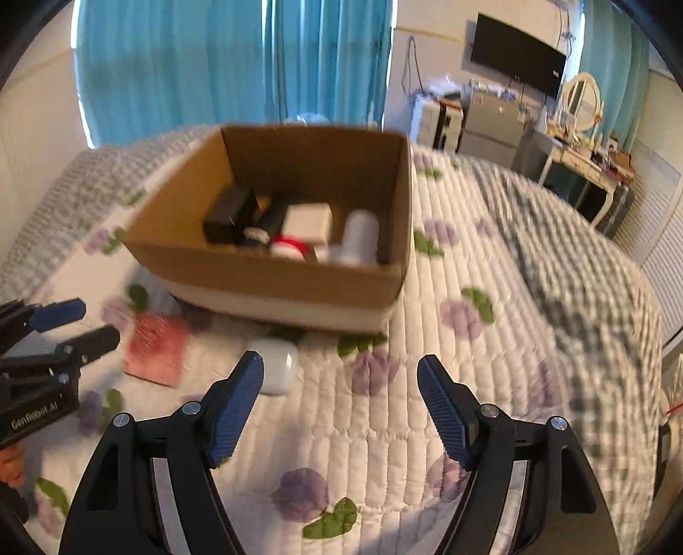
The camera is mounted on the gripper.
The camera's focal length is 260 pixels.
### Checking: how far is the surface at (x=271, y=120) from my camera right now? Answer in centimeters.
183.2 cm

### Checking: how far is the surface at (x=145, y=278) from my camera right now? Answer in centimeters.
23.8 cm

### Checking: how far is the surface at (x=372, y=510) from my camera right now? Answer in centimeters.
14.2 cm

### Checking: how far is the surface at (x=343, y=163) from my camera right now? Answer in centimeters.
27.6 cm

